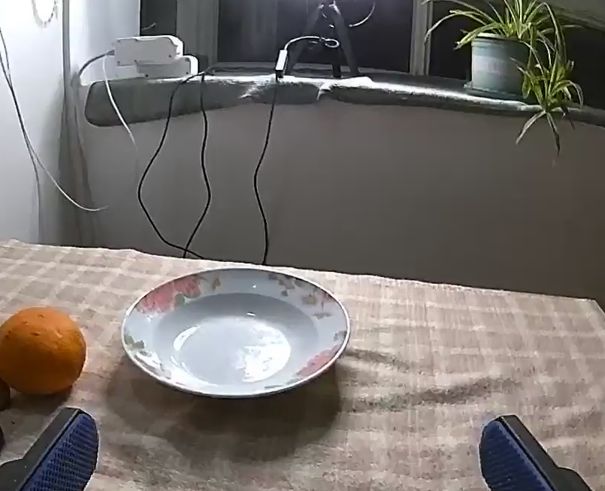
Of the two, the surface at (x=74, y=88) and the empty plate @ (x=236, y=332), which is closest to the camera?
The empty plate @ (x=236, y=332)
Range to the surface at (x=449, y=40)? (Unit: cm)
About 131.3 centimeters
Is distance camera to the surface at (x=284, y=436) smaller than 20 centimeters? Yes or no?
No
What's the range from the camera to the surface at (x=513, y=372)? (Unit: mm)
About 355 millimeters
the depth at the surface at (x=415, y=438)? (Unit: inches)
About 11.2 inches
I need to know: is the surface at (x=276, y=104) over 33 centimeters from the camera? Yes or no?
Yes
